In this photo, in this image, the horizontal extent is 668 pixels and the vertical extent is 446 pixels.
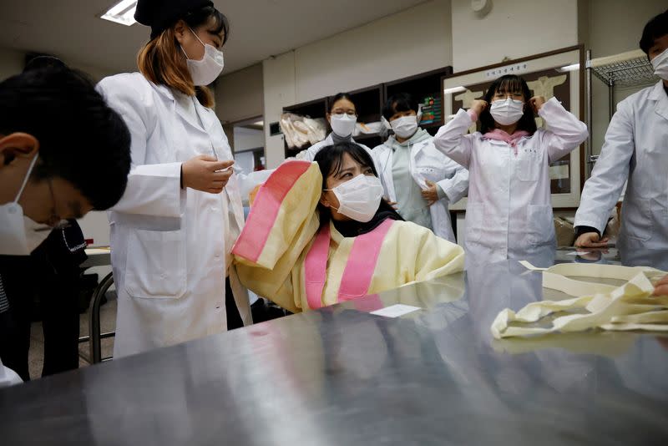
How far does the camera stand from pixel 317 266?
1.25 m

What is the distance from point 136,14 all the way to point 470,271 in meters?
1.19

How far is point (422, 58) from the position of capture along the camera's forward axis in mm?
4055

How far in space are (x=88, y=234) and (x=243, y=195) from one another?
451 cm

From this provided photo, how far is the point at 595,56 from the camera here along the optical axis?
125 inches

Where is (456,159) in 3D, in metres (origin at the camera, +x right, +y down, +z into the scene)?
(0.63, -0.32, 2.27)

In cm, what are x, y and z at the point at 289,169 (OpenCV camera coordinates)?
(-13, -16, 130)

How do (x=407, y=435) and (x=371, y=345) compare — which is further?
(x=371, y=345)

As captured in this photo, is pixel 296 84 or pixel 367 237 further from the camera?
pixel 296 84

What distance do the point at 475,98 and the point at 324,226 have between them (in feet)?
8.09

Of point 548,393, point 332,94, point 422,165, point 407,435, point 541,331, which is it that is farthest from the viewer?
point 332,94

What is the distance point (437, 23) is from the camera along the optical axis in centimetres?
392

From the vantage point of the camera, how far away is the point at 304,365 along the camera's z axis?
510 millimetres

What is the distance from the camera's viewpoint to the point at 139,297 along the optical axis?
1.09m

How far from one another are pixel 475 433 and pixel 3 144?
1.84 feet

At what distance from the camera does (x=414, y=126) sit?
9.30 ft

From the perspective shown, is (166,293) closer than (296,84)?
Yes

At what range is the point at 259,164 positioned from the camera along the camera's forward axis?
23.7ft

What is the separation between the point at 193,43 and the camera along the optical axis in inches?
49.3

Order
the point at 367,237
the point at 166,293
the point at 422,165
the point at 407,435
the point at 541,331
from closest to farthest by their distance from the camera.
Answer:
the point at 407,435 → the point at 541,331 → the point at 166,293 → the point at 367,237 → the point at 422,165

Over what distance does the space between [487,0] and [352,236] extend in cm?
283

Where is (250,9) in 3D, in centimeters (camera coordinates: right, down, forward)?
(-75, -191, 397)

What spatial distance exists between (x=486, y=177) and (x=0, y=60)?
5.03 meters
